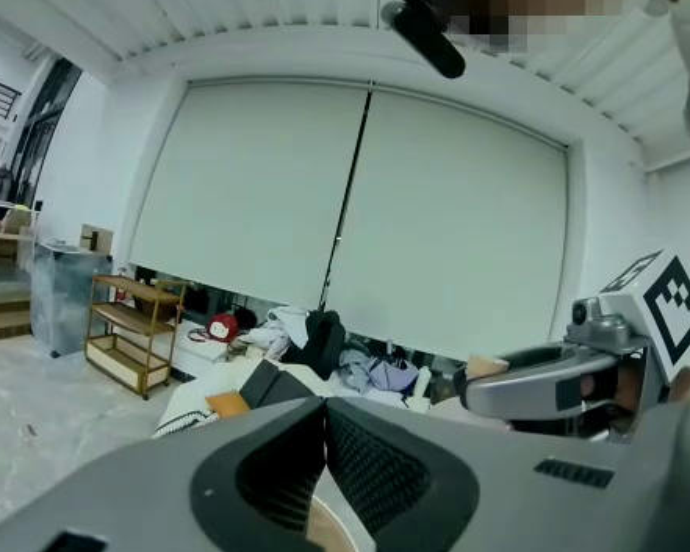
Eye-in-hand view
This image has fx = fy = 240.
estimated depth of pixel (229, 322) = 60 inches
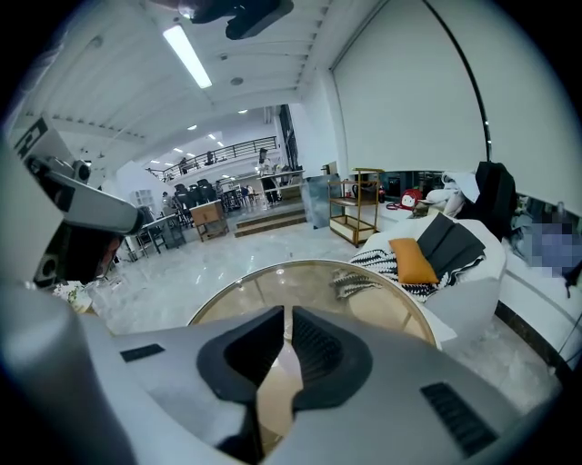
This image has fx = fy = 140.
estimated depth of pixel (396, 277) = 22 inches
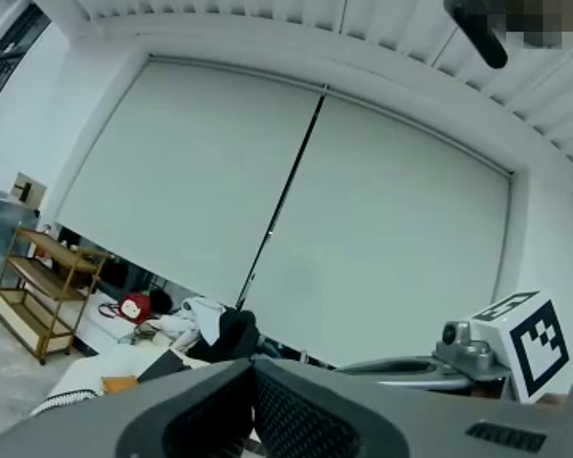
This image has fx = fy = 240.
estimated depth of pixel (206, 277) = 60 inches
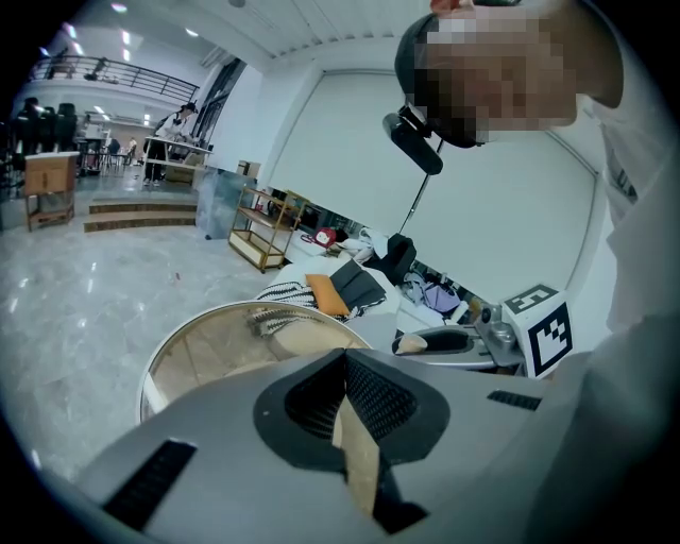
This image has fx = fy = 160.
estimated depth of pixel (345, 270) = 47 inches
